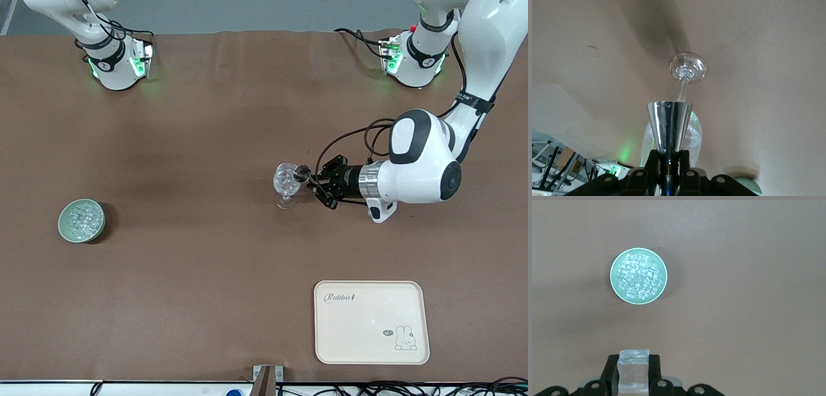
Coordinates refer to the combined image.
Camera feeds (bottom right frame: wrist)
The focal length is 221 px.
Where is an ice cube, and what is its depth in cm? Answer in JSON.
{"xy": [634, 371], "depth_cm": 14.2}
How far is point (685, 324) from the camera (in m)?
0.591
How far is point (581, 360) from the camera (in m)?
0.614
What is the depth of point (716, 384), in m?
0.624
